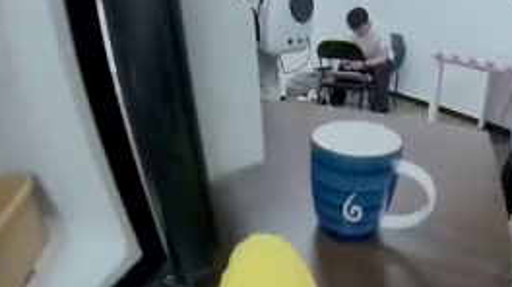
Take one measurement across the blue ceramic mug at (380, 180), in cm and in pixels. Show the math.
True span ≈ 9.6 cm
Endpoints: (313, 180), (433, 180)
Span in the image = 433 - 313 = 120 px
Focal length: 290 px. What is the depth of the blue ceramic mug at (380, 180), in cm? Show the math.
Distance = focal length * true span / span in the image = 290 * 9.6 / 120 = 23.2 cm
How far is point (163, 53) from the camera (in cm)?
13.2
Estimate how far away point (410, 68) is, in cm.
324.3
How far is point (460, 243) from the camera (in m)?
0.242
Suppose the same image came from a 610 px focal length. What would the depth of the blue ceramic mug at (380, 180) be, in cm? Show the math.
Distance = focal length * true span / span in the image = 610 * 9.6 / 120 = 48.8 cm
